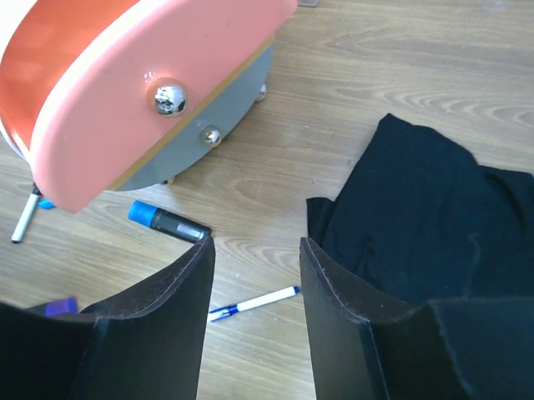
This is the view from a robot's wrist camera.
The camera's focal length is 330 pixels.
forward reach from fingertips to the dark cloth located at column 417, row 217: 12.0 cm
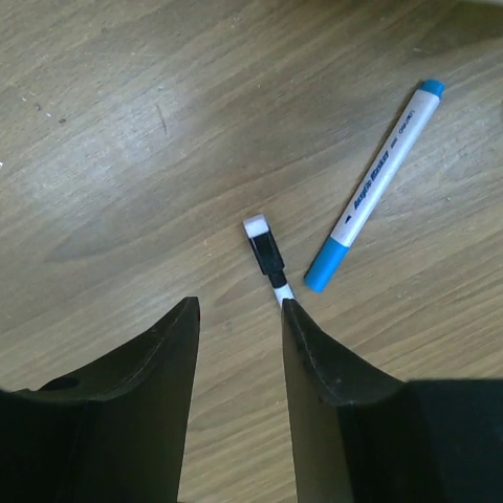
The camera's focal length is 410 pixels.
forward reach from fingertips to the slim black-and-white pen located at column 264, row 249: 6.2 cm
